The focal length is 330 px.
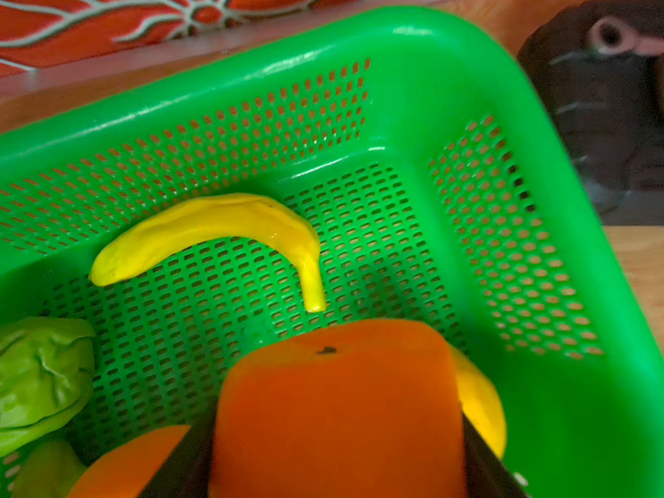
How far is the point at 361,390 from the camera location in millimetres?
74

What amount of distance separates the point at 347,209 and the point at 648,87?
7.93 inches

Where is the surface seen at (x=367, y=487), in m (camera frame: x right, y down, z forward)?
(0.007, 0.045, 0.070)

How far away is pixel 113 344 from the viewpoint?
235 mm

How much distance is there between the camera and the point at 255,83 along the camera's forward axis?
16.9 centimetres

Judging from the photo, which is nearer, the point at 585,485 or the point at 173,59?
the point at 585,485

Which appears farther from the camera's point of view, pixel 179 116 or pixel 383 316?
pixel 383 316

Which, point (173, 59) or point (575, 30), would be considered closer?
point (575, 30)

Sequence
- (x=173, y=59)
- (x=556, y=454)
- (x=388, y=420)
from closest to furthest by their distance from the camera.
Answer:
(x=388, y=420), (x=556, y=454), (x=173, y=59)

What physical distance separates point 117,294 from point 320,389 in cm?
22.2

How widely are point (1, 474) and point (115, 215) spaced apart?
15.4cm

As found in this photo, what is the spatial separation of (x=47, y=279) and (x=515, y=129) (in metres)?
0.314

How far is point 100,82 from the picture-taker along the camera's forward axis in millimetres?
273

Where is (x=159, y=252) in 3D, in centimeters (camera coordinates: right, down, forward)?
(-11.4, 0.1, 21.8)

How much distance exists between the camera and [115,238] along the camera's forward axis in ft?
0.718

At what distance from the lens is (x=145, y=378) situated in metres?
0.233

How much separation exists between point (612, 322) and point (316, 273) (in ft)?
0.520

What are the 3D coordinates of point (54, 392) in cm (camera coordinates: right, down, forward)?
(-15.3, 7.3, 18.7)

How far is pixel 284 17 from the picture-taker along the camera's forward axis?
0.291m

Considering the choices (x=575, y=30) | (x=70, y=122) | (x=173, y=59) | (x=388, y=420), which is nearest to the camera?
(x=388, y=420)

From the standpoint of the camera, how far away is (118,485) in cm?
13.3

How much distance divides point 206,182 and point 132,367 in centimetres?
13.1

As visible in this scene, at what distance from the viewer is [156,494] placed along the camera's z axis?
64mm
